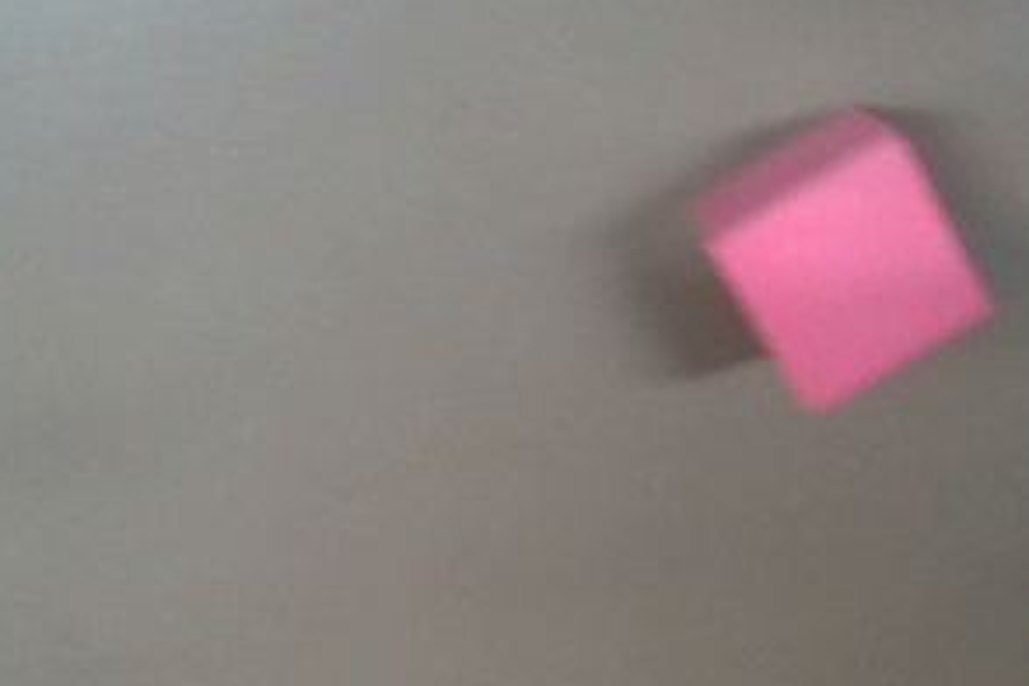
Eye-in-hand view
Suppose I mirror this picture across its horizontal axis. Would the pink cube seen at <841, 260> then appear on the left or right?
right
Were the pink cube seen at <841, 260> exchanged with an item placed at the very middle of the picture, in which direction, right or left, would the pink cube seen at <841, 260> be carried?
left
